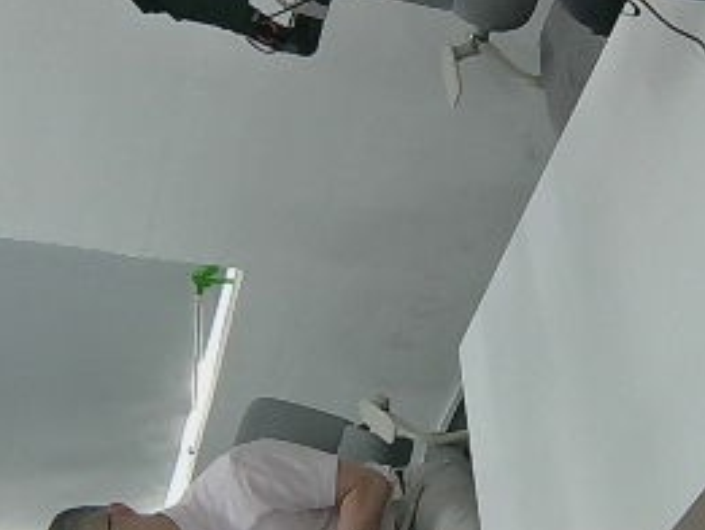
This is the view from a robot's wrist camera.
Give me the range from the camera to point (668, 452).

116.8 cm

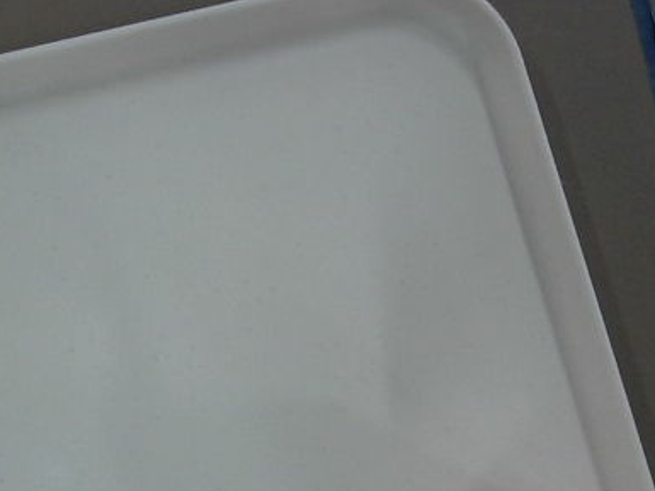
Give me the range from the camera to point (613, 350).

23.2 cm

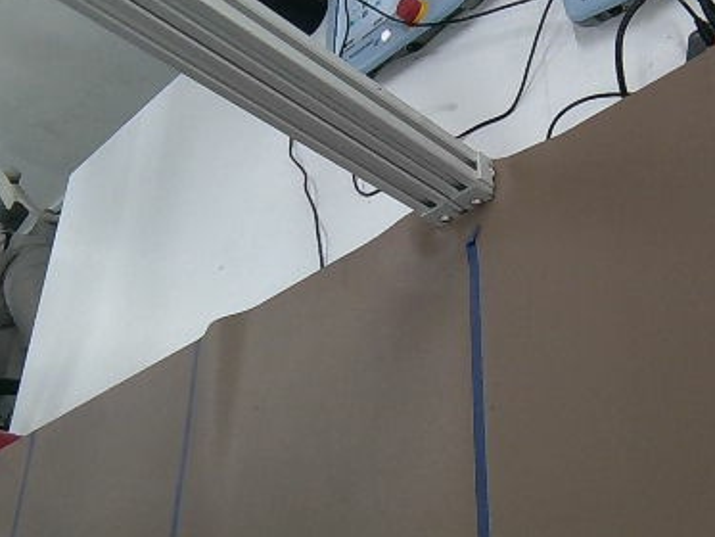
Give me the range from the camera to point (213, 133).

141.1 cm

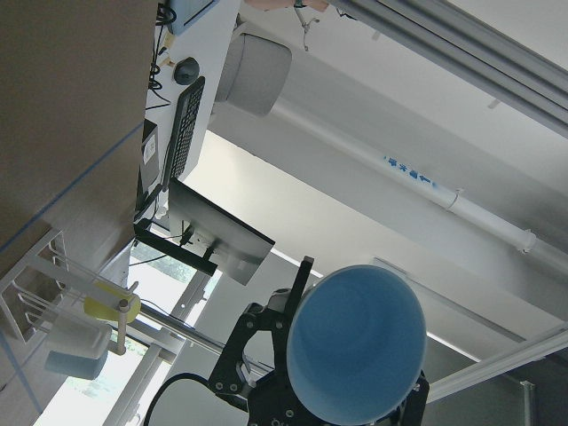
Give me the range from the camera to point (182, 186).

105.2 cm

